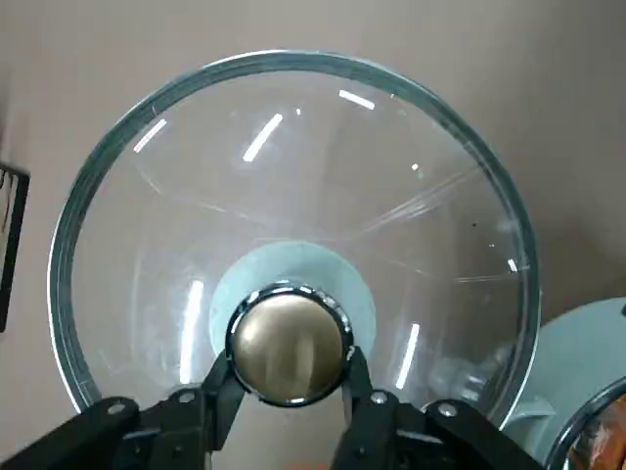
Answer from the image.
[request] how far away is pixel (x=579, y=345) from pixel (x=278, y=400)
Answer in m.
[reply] ~0.291m
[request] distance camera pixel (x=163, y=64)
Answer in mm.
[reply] ~428mm
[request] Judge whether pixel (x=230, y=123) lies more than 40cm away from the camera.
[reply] no
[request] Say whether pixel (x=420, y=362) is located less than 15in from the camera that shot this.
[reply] yes
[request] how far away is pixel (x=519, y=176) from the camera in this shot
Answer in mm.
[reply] ~371mm
